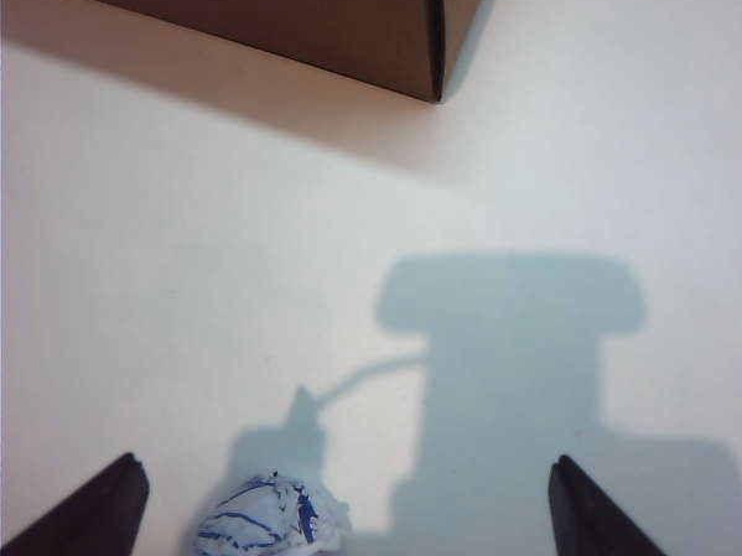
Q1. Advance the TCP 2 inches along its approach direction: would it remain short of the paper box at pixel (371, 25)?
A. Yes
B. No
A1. A

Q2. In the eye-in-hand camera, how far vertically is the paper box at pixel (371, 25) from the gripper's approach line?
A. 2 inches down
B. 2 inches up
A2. B

